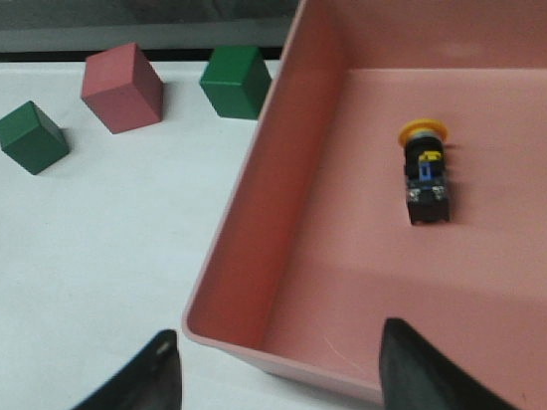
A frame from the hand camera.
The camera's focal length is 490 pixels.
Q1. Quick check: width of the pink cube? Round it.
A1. 0.09 m.

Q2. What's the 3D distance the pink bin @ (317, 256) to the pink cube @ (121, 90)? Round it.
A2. 0.26 m.

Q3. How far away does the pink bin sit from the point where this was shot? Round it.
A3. 0.39 m.

